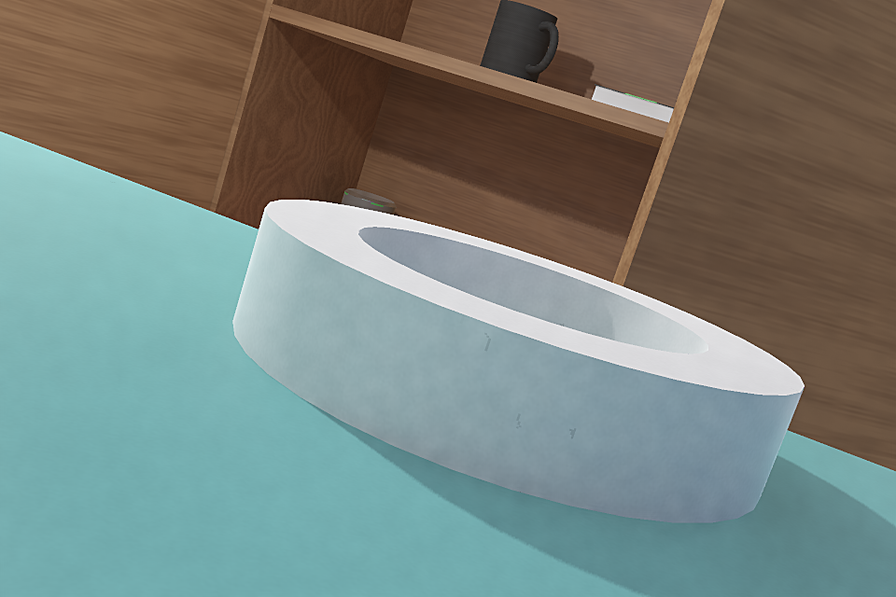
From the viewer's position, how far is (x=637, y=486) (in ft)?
0.519

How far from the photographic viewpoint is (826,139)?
687 mm

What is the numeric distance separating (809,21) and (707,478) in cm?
57.1

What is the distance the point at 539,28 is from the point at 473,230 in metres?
0.327

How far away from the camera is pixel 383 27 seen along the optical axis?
1.360 meters

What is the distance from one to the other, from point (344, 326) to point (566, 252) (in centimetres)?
118.6

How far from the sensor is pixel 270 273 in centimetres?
17.8

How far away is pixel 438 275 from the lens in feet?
0.789

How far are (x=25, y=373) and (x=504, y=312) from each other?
74mm

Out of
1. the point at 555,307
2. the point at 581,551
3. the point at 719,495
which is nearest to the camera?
the point at 581,551

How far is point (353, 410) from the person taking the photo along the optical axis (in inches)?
6.31

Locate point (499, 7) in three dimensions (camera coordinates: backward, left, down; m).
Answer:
(-1.171, -0.061, -0.345)

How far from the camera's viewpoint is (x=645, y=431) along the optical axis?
0.512 ft

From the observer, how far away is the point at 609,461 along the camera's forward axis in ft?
0.511

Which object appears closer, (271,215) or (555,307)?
(271,215)

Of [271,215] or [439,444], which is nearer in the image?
[439,444]

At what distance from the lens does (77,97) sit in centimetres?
101.8

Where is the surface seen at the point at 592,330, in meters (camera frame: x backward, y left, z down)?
(-0.241, -0.035, 0.008)

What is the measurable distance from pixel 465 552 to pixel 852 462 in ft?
0.534

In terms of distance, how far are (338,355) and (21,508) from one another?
6.6 centimetres

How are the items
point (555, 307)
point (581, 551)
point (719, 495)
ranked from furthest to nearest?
point (555, 307) > point (719, 495) > point (581, 551)

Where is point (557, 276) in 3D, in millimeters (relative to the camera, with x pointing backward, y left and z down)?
(-244, -27, -5)

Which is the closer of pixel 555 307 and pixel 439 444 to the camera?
pixel 439 444
